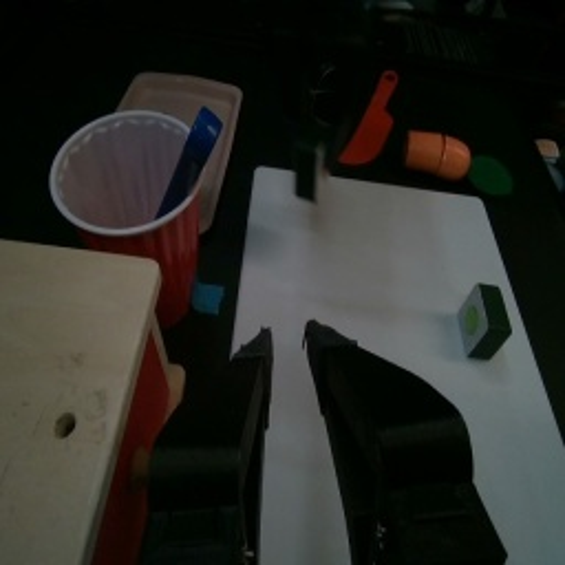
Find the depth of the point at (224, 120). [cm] About 45.7 centimeters from the camera.
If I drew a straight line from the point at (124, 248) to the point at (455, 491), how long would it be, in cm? Looks like 20.3 centimeters.
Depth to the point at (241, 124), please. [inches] Somewhere near 18.0 inches.
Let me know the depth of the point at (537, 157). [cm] Roughly 46.3 centimeters.
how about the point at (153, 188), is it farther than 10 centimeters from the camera yes
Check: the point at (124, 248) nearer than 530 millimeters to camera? yes
